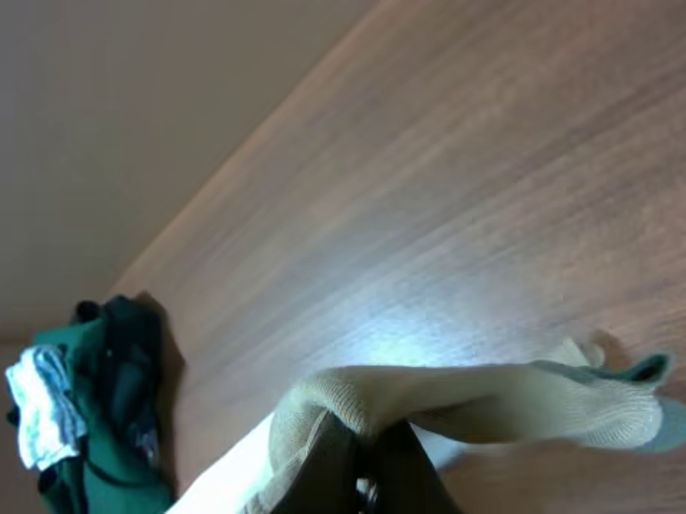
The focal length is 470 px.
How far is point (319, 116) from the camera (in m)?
0.466
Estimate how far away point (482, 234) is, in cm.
33.4
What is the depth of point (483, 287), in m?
0.329
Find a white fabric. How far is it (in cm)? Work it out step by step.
Location: (52, 423)
Opposite edges: (36, 348), (56, 462)
Size in pixels = sqrt((56 - 36)^2 + (462 - 348)^2) = 116 px
Real size: about 14.2 cm
Depth = focal length * real size / size in pixels = 470 * 14.2 / 116 = 57.5 cm
